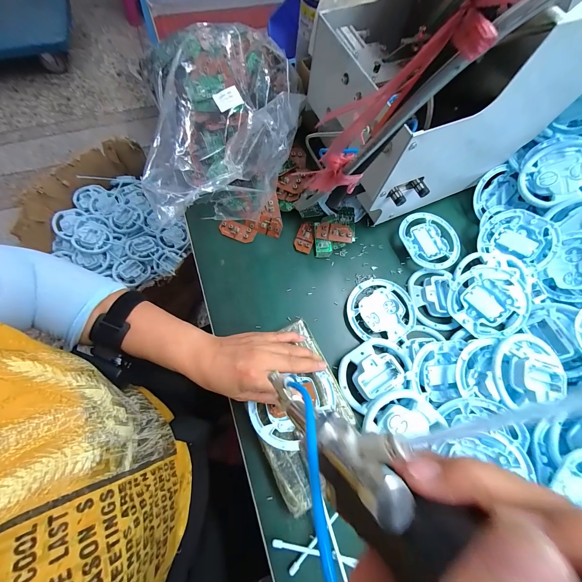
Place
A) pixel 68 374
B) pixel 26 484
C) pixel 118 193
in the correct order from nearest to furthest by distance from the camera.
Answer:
pixel 26 484 → pixel 68 374 → pixel 118 193

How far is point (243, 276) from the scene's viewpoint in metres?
0.423

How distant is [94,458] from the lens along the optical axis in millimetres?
200

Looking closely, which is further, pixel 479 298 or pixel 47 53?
pixel 47 53

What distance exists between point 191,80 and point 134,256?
0.594 metres

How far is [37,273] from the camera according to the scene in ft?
0.961

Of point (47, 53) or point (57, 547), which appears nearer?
point (57, 547)

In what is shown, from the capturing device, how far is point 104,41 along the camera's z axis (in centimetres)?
150.4

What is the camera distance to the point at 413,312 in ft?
1.371

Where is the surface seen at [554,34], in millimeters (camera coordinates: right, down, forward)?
(228, -223, 232)

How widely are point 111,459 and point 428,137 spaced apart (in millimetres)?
424

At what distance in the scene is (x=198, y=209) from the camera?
409 mm

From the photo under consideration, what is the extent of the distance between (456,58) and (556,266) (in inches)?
17.65

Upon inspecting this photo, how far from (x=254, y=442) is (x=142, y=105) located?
1790 millimetres

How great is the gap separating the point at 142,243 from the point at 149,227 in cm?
6.9

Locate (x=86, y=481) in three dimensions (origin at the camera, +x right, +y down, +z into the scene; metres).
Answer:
(-0.145, 0.134, 0.189)

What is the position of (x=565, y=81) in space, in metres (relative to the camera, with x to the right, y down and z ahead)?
(0.324, -0.247, 0.316)

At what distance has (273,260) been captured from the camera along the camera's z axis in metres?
0.436

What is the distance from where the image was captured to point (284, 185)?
44.7cm

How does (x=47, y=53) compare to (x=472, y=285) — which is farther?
(x=47, y=53)

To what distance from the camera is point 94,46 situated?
1.495 metres

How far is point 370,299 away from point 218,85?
406 millimetres

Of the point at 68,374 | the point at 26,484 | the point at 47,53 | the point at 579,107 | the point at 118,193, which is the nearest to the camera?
the point at 26,484
